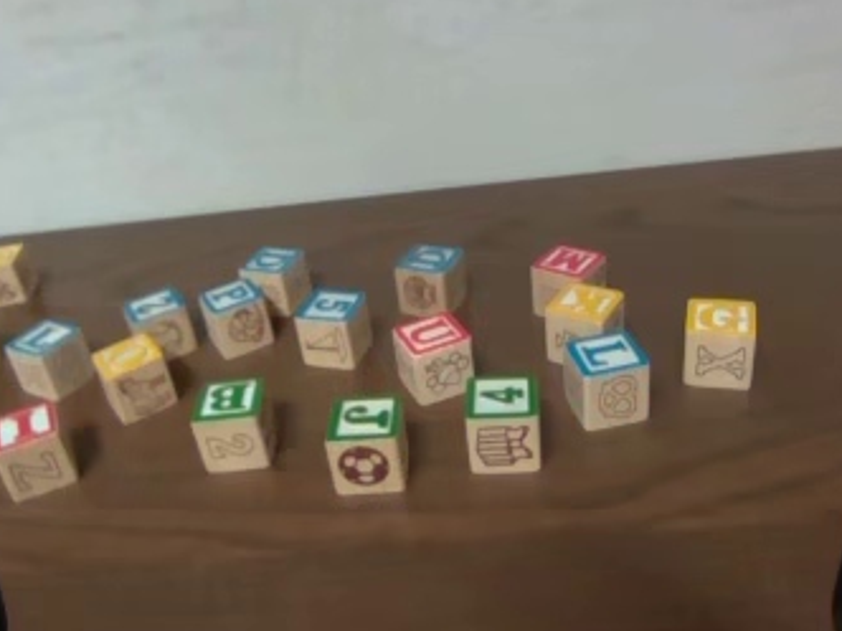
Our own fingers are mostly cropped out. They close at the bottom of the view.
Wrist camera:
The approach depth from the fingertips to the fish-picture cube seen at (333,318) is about 31 cm.
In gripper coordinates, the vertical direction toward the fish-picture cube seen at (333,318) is down.
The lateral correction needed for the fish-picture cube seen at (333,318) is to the left.
